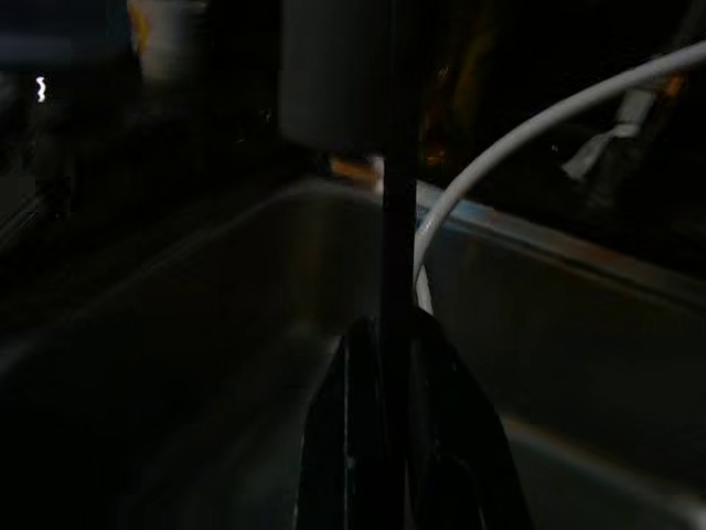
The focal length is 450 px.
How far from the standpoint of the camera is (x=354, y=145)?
41.5cm

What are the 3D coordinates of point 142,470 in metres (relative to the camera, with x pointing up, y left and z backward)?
(-0.165, 0.160, -0.338)

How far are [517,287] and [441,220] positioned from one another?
0.165 m

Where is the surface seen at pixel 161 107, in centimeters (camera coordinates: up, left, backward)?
(14.4, 18.9, -44.2)

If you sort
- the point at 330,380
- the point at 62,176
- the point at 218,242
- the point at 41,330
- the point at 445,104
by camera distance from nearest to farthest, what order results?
the point at 330,380
the point at 41,330
the point at 62,176
the point at 218,242
the point at 445,104

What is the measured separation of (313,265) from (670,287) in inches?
11.92

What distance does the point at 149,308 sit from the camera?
286mm

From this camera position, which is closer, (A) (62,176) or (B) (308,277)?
(A) (62,176)

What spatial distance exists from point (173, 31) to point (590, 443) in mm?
608

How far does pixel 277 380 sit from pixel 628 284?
331 mm

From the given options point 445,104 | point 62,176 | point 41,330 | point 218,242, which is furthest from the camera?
point 445,104

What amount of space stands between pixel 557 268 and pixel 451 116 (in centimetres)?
16.7

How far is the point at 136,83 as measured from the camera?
0.502m

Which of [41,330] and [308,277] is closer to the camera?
[41,330]

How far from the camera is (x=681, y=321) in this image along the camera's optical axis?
0.352 meters

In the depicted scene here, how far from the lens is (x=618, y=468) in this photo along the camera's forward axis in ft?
1.358

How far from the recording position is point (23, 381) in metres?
0.214

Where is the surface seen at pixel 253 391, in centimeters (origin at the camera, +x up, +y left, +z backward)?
(-13.2, 9.6, -43.0)

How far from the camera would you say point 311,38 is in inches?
14.61

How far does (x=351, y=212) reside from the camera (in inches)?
16.34

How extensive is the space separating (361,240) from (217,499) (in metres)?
0.251

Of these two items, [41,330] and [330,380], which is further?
[41,330]

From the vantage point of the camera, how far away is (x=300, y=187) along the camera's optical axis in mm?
414
